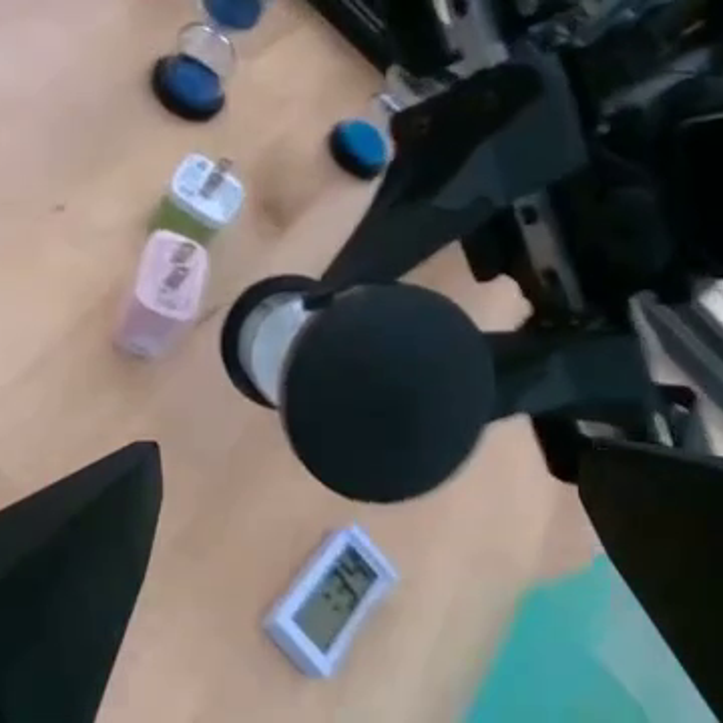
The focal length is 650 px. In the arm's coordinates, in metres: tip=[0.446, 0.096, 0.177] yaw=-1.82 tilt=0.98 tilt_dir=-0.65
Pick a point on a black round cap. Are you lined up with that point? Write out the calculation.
Black round cap: pixel (390, 374)
Spot straight below the gripper: (100, 618)
Offset right in the picture ≈ 0.010 m
Offset up in the picture ≈ 0.026 m
Picture right, in the arm's axes = (cos(yaw), sin(yaw)) = (cos(-1.82), sin(-1.82)) = (-0.247, -0.969)
Picture up, in the arm's axes = (-sin(yaw), cos(yaw)) = (0.969, -0.247)
Move = offset right × picture right + offset up × picture up = 0.010 × (-0.247, -0.969) + 0.026 × (0.969, -0.247) = (0.023, -0.016) m
Goal = tip + move = (0.446, 0.096) + (0.023, -0.016) = (0.469, 0.080) m
Distance to move = √(0.023² + (-0.016)²) = 0.028 m
Lined up (within 0.02 m)? 0.028 ≥ 0.02, so no
